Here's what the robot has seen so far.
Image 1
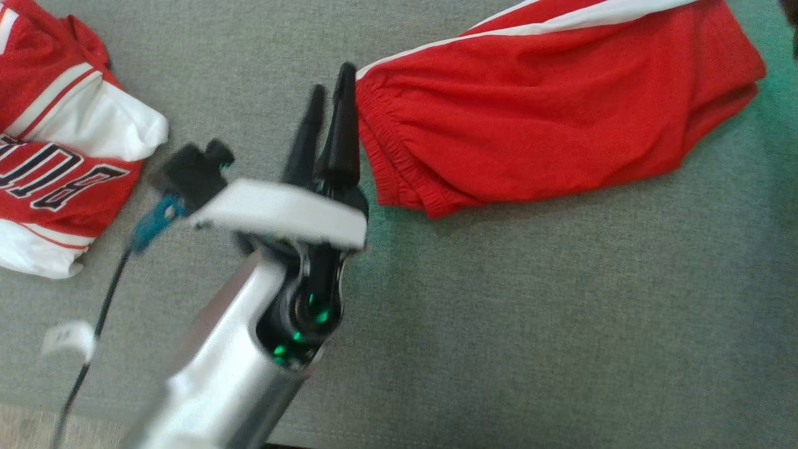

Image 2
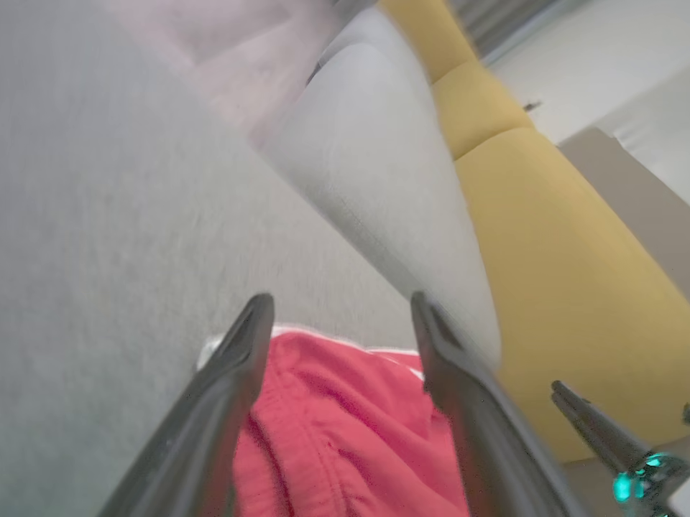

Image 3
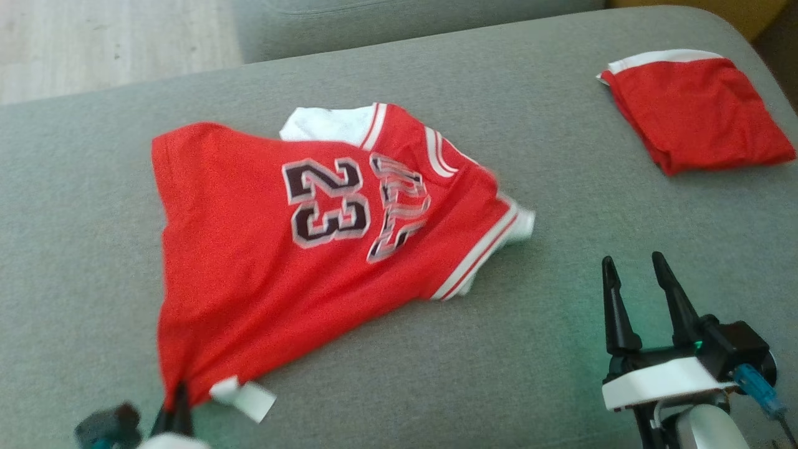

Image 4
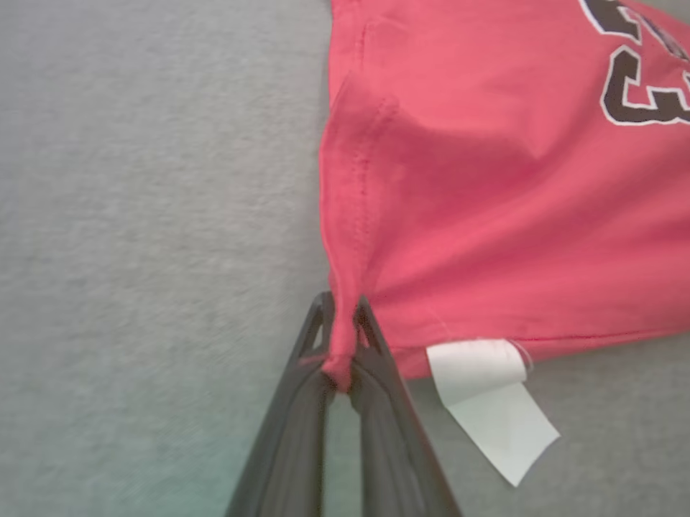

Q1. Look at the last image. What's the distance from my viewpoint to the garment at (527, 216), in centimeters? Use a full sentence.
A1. The garment at (527, 216) lies at roughly 14 cm from the camera.

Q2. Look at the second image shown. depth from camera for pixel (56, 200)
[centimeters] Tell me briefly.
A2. The depth of pixel (56, 200) is 14 cm.

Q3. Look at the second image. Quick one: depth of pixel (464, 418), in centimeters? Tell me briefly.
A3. By my estimate, pixel (464, 418) is 7 cm from the camera.

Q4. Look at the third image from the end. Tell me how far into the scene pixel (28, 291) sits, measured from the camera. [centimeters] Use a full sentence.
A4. Seen from the camera, pixel (28, 291) lies at a depth of 12 cm.

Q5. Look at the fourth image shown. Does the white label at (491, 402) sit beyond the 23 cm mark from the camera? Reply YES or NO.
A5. NO

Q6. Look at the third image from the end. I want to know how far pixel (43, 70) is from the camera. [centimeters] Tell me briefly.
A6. Pixel (43, 70) sits 17 cm from the camera.

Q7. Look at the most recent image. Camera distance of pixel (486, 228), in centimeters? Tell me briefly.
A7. The camera sees pixel (486, 228) at a depth of 14 cm.

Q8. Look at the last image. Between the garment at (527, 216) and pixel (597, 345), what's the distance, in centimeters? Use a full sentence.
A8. The distance separating the garment at (527, 216) and pixel (597, 345) is roughly 6 cm.

